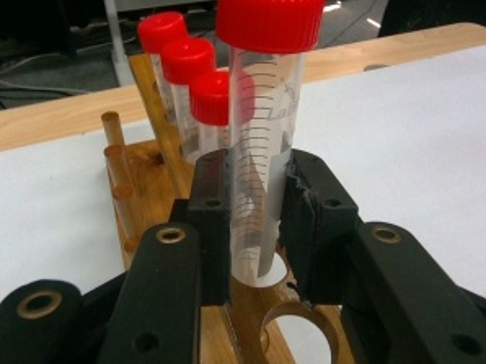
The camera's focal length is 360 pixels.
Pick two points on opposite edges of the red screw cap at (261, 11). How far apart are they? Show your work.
Actual span ≈ 1.9 cm
Edges: (217, 8), (319, 17)
Apparent span = √((319 - 217)² + (17 - 8)²) = 102 px
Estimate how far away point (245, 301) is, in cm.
9.7
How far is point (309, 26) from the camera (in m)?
0.062
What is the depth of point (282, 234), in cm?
9.4
